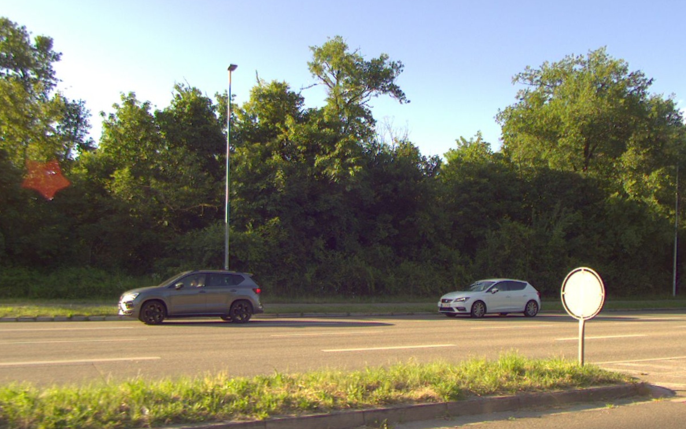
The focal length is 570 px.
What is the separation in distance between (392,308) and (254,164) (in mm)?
11087

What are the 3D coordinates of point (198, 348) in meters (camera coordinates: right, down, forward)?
(-2.67, 2.37, 10.26)

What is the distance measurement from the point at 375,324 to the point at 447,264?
18007mm

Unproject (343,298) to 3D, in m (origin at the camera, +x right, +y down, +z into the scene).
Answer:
(0.03, 3.94, 27.59)

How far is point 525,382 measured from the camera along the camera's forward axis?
22.1 ft

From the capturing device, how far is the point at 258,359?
897cm

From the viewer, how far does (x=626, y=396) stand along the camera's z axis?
7000 millimetres

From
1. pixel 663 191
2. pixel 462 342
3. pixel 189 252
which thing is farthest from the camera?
pixel 663 191

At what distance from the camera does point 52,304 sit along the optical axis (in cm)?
1911

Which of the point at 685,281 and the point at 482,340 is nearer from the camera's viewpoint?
the point at 482,340

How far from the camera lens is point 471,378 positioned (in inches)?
259

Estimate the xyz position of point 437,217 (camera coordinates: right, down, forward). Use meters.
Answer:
(5.63, 0.20, 34.42)

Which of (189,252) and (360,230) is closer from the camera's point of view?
(189,252)

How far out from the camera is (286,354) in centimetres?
938

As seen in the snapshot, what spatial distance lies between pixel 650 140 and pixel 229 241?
28952 mm

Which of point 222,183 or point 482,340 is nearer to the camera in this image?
point 482,340

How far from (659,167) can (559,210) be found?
7.11 metres

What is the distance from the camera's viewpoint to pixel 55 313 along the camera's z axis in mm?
17603

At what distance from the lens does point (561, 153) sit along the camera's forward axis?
3889cm

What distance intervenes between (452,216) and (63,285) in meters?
25.0

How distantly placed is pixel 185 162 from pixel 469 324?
67.3 feet

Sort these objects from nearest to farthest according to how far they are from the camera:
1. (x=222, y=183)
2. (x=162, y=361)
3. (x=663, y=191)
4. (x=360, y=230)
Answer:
(x=162, y=361) → (x=222, y=183) → (x=360, y=230) → (x=663, y=191)

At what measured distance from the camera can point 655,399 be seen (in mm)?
6800
